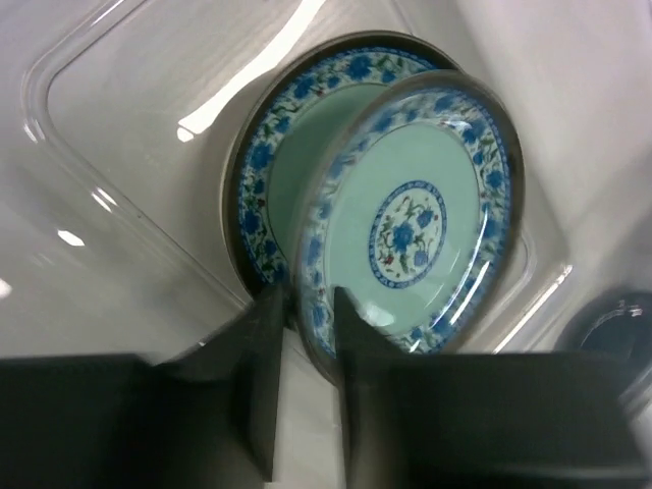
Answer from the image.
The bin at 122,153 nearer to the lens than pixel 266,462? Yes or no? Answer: no
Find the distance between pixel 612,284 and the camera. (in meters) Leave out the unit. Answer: 0.36
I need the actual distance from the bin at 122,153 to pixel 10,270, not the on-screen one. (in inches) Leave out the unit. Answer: 3
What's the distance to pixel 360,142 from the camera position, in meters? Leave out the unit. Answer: 0.16
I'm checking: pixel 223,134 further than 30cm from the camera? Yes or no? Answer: no
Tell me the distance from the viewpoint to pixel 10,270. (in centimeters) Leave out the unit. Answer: 18
